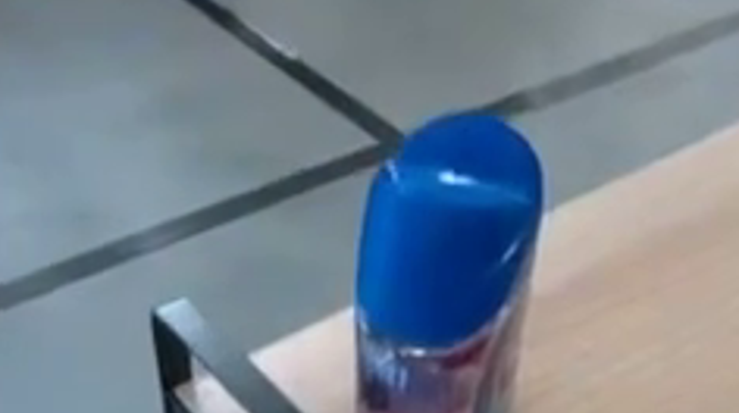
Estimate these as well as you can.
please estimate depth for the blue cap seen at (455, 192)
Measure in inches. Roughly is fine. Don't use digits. Nine inches.
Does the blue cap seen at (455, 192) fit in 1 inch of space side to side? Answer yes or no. No.
